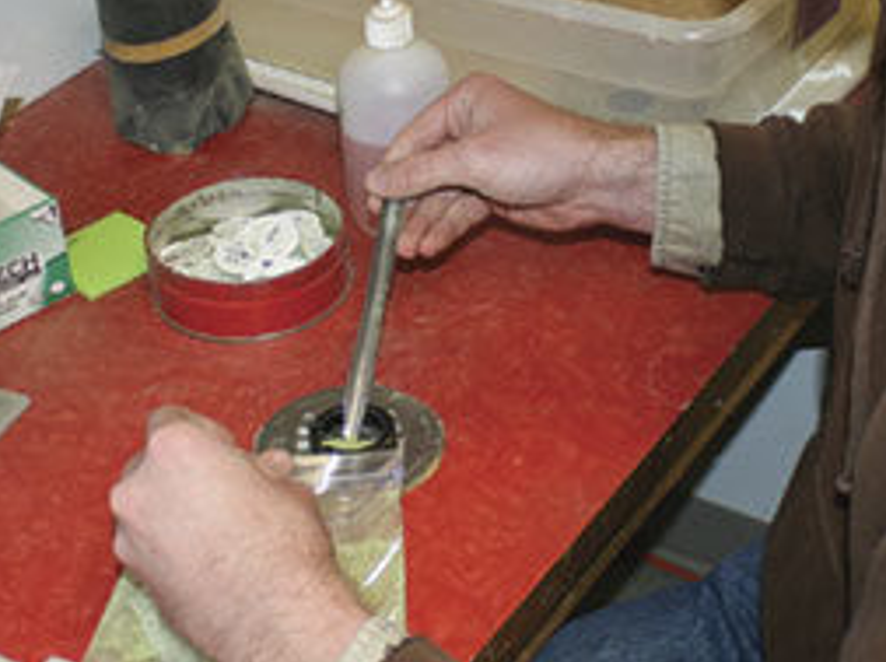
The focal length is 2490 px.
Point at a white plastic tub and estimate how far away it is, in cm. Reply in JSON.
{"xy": [544, 29], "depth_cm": 144.7}
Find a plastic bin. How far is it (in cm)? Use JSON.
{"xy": [499, 12], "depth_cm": 145.5}
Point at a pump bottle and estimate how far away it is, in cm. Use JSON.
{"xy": [383, 89], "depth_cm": 139.6}
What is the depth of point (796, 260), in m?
1.34
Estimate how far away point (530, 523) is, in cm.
121.5
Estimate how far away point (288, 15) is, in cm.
154.0
